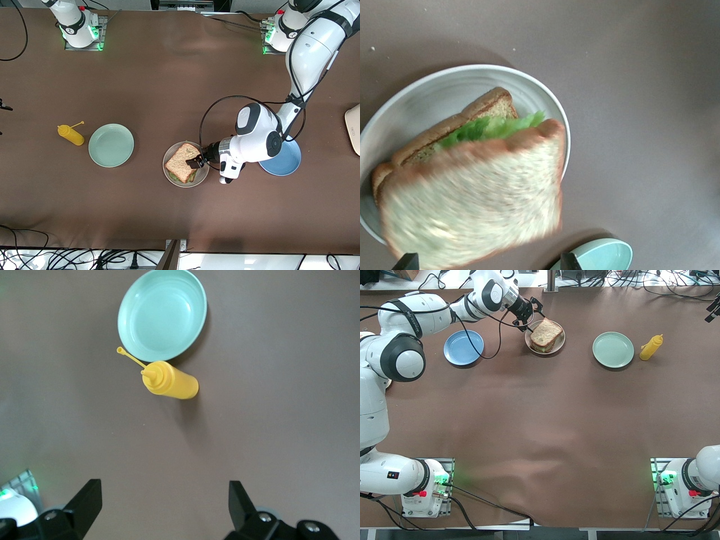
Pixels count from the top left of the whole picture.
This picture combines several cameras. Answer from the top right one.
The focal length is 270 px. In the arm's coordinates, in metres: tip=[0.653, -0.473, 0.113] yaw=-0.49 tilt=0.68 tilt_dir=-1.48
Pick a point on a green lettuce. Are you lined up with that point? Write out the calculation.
Green lettuce: at (491, 127)
Where the gripper would land, going straight down: (467, 210)
Error right in the picture ≈ 0.039 m
Error up in the picture ≈ 0.035 m
Picture right, in the arm's axes = (cos(yaw), sin(yaw)) = (cos(-0.49), sin(-0.49)) = (0.882, -0.471)
Picture up, in the arm's axes = (-sin(yaw), cos(yaw)) = (0.471, 0.882)
Move = error right * picture right + error up * picture up = 0.039 * (0.882, -0.471) + 0.035 * (0.471, 0.882) = (0.051, 0.013) m
Target = tip + move = (0.653, -0.473) + (0.051, 0.013) = (0.704, -0.460) m
Length of the move = sqrt(0.051^2 + 0.013^2) = 0.053 m
Lined up (within 0.02 m)? 0.053 >= 0.02, so no
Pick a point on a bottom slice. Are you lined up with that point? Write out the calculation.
Bottom slice: at (483, 109)
Where the gripper would land, going straight down: (467, 210)
Error right in the picture ≈ 0.037 m
Error up in the picture ≈ 0.048 m
Picture right, in the arm's axes = (cos(yaw), sin(yaw)) = (cos(-0.49), sin(-0.49)) = (0.882, -0.471)
Picture up, in the arm's axes = (-sin(yaw), cos(yaw)) = (0.471, 0.882)
Move = error right * picture right + error up * picture up = 0.037 * (0.882, -0.471) + 0.048 * (0.471, 0.882) = (0.055, 0.025) m
Target = tip + move = (0.653, -0.473) + (0.055, 0.025) = (0.708, -0.448) m
Length of the move = sqrt(0.055^2 + 0.025^2) = 0.060 m
Lined up (within 0.02 m)? 0.060 >= 0.02, so no
